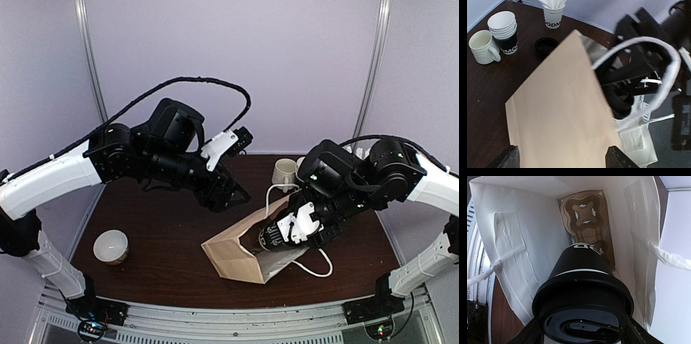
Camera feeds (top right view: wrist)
the brown bag seen at x=562, y=114 left-right offset relative to the gripper - Left by 0.1 cm.
the brown bag seen at x=562, y=114 depth along approach from the fingertips - 8.6 cm.
